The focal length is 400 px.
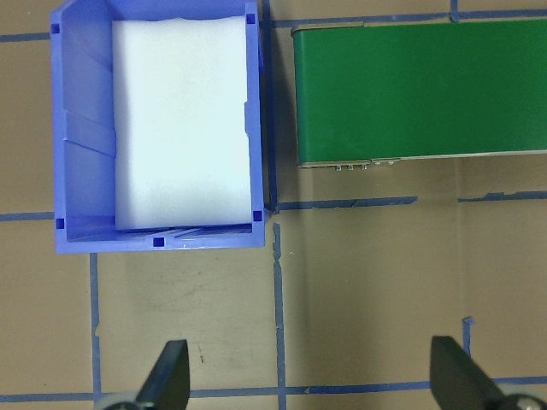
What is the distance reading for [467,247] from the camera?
50.9 cm

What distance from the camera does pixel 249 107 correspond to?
1.374 ft

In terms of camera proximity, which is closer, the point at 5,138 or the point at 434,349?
the point at 434,349

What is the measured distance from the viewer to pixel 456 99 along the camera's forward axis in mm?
445

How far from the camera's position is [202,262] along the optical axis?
0.520m

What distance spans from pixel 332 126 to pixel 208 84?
171mm

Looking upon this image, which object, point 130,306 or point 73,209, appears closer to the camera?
point 73,209

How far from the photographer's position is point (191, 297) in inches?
20.47

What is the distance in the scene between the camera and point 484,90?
44.4 centimetres

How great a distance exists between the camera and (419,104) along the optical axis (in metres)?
0.446

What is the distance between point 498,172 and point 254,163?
0.323 m

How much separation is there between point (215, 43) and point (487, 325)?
0.501 metres

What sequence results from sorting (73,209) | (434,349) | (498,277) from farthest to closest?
(498,277), (73,209), (434,349)

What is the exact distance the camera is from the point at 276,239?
51.7 cm

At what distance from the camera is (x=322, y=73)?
45.0 cm

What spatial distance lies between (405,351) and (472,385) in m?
0.438

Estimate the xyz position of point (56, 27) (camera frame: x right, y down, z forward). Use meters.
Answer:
(-0.233, -0.188, 0.417)

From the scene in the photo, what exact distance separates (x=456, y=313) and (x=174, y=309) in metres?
0.366

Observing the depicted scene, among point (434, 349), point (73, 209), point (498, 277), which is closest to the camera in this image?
point (434, 349)

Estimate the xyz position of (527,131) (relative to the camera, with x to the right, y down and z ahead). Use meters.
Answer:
(0.280, -0.082, 0.440)

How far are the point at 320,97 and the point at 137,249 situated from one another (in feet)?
0.849

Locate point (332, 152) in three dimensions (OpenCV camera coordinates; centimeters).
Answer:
(6.3, -6.0, 44.9)

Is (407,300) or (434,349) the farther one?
(407,300)
